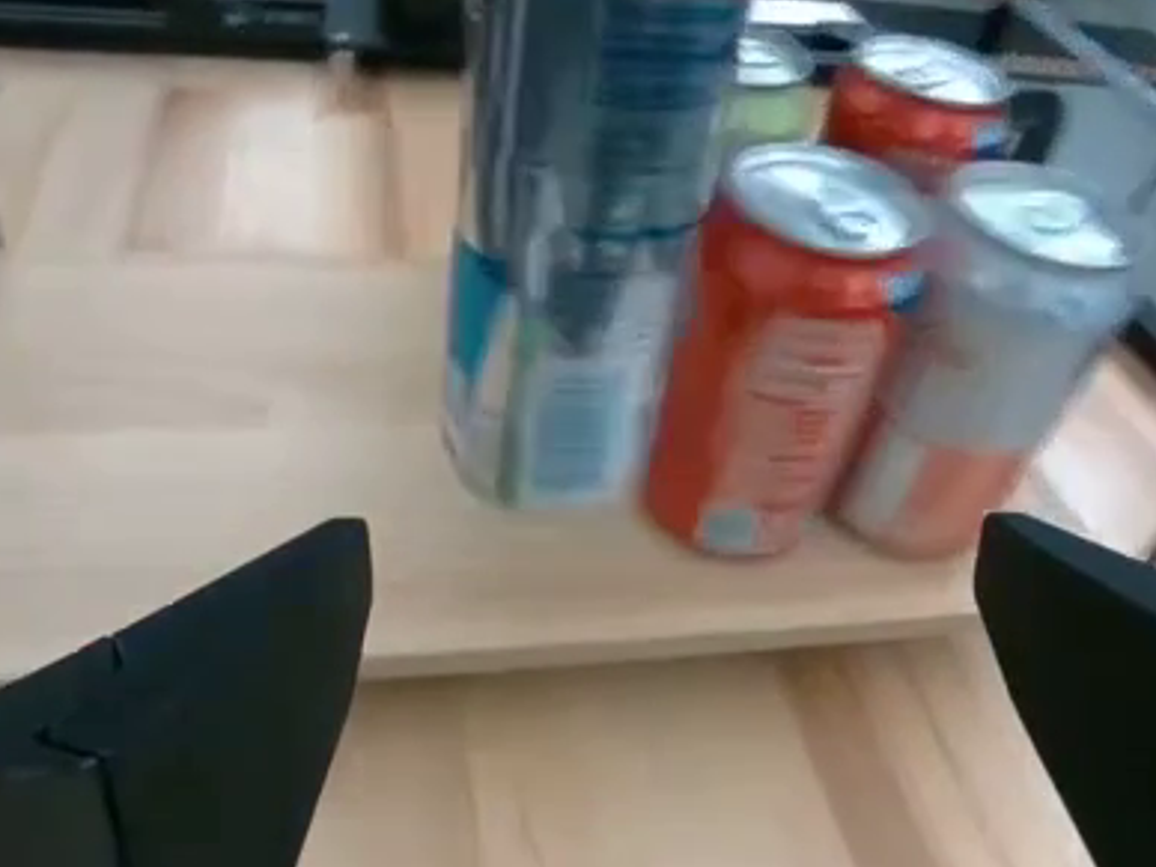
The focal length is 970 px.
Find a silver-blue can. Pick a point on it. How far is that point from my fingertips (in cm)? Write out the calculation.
Where the fingertips would meet: at (689, 551), depth: about 10.9 cm
Silver-blue can: at (606, 25), depth: about 17.2 cm
Ahead = object depth - fingertip depth = 17.2 - 10.9 = 6.3 cm
Right of the fingertips: about -0.9 cm
Down from the fingertips: about -8.3 cm
Straight-line distance = sqrt(ahead^2 + right^2 + down^2) = sqrt(6.3^2 + (-0.9)^2 + (-8.3)^2) = 10.5 cm
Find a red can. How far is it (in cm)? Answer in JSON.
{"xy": [817, 227], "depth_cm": 25.6}
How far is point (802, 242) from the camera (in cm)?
25.1
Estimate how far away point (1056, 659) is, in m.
0.091
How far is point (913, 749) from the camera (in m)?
0.330
